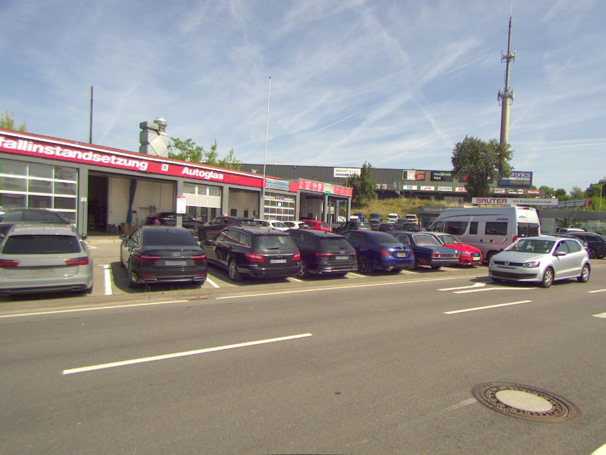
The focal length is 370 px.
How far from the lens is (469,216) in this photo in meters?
18.2

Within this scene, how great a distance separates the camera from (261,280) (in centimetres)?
989

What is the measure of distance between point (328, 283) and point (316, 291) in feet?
3.97

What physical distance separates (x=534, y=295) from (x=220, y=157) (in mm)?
46724

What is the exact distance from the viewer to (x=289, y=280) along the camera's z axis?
397 inches

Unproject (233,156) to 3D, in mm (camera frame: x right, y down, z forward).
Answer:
(-9916, -9708, 52974)

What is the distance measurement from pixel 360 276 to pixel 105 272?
7252 mm

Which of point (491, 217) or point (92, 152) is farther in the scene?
point (92, 152)

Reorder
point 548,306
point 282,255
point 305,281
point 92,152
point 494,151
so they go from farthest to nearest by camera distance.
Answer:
point 494,151
point 92,152
point 282,255
point 305,281
point 548,306

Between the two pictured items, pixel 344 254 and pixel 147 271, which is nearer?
pixel 147 271

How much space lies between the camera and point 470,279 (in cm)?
1166

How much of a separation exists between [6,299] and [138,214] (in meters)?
21.8

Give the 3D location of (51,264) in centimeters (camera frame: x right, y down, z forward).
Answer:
(-499, 70, 742)

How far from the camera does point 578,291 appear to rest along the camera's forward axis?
31.8 feet

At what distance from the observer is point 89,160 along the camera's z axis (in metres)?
19.1

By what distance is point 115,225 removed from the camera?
25.6m

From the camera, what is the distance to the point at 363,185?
72378 millimetres

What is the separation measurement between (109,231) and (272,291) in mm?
19112

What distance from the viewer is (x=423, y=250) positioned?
14117 mm

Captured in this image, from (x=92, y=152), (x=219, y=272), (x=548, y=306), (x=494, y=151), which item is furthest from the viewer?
(x=494, y=151)

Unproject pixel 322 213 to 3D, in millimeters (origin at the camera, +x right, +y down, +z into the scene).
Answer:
(1954, -1350, 36881)

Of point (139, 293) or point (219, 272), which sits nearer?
point (139, 293)

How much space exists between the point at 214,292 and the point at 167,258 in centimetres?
143
